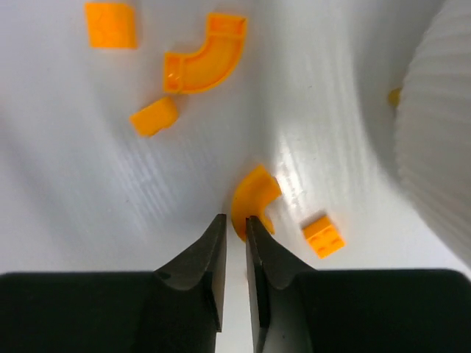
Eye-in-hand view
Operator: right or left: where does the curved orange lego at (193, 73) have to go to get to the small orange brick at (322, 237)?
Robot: Right.
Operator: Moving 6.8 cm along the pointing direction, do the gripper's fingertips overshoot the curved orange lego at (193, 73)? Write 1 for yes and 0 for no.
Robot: 1
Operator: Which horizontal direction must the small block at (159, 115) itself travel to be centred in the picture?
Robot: Right.
